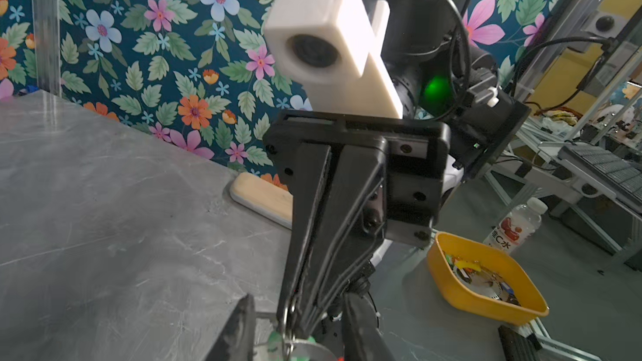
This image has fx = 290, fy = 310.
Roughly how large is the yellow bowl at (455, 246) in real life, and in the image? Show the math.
Real size ≈ 26.3 cm
Edge pixels: (427, 263), (543, 299)
Size in pixels = sqrt((543 - 427)^2 + (299 - 263)^2) = 121 px
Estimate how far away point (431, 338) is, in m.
0.54
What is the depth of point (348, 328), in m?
0.08
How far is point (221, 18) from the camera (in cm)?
64.6
